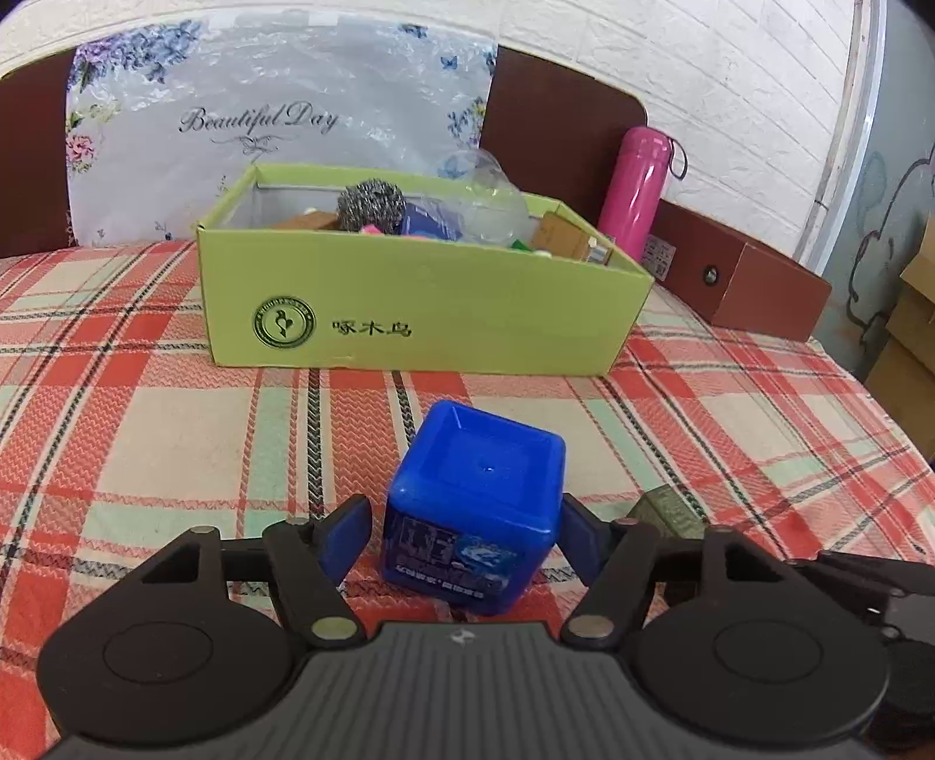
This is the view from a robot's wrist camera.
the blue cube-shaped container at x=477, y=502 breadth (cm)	5.1
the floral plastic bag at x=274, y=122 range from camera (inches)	13.8
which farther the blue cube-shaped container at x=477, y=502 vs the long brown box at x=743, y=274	long brown box
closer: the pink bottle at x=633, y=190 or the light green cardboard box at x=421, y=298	light green cardboard box
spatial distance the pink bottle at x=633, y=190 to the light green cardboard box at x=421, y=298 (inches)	13.7
